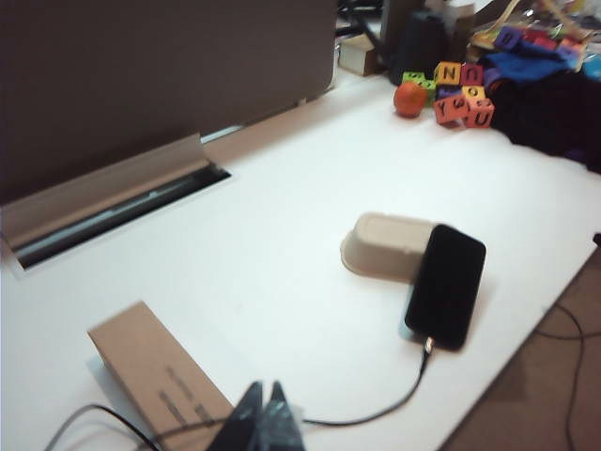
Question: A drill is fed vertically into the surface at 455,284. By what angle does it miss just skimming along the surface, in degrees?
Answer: 62

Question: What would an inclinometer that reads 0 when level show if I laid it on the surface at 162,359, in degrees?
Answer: 1

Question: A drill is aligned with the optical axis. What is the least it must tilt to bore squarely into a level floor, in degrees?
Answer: 50

